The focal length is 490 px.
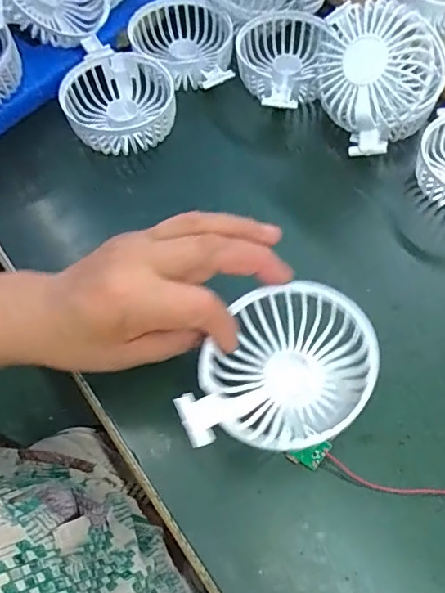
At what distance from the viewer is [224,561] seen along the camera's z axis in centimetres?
26.7

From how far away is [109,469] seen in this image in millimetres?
473

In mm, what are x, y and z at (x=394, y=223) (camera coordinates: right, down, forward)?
(144, -58, 403)

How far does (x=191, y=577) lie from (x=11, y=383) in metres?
0.724

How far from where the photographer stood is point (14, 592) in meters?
0.246

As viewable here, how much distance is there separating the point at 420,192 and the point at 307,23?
0.201 m

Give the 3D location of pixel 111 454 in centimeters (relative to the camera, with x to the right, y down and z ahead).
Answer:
(-11.1, 16.5, 49.5)

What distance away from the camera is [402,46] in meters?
0.359

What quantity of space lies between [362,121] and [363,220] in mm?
74

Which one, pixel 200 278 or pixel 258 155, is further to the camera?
pixel 258 155

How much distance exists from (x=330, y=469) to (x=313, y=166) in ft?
0.847

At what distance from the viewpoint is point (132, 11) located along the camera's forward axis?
1.561 feet

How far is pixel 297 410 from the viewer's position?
26.6cm

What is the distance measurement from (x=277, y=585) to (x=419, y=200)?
0.308 m

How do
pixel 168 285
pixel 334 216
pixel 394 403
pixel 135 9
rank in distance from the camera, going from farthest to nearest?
pixel 135 9 > pixel 334 216 > pixel 394 403 > pixel 168 285

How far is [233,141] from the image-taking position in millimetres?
433

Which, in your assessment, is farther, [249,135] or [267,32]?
[267,32]

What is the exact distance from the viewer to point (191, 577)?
408mm

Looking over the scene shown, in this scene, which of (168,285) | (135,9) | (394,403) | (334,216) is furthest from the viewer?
(135,9)

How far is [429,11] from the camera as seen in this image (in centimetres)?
43.0

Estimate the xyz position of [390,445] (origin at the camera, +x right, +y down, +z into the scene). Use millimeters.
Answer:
(108, 96, 293)

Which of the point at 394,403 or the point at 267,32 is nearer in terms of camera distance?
the point at 394,403

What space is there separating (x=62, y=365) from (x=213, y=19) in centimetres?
36.5
